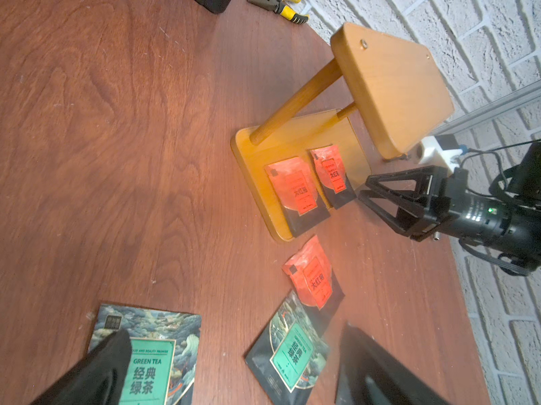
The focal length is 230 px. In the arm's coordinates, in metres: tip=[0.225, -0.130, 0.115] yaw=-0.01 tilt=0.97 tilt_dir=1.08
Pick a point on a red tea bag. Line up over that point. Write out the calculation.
Red tea bag: pixel (290, 173)
Spot straight below the gripper: (162, 318)
Gap right in the image ≈ 0.143 m
Gap up in the image ≈ 0.154 m
Image right, in the arm's axes = (cos(yaw), sin(yaw)) = (cos(-0.01), sin(-0.01)) = (1.000, -0.010)
Image up, in the arm's axes = (-sin(yaw), cos(yaw)) = (0.010, 1.000)
Move = gap right × image right + gap up × image up = 0.143 × (1.000, -0.010) + 0.154 × (0.010, 1.000) = (0.145, 0.153) m
Goal = tip + move = (0.225, -0.130) + (0.145, 0.153) = (0.370, 0.023) m
Distance to move = √(0.145² + 0.153²) = 0.211 m
Lined up to begin with (within 0.02 m)? 0.211 ≥ 0.02, so no
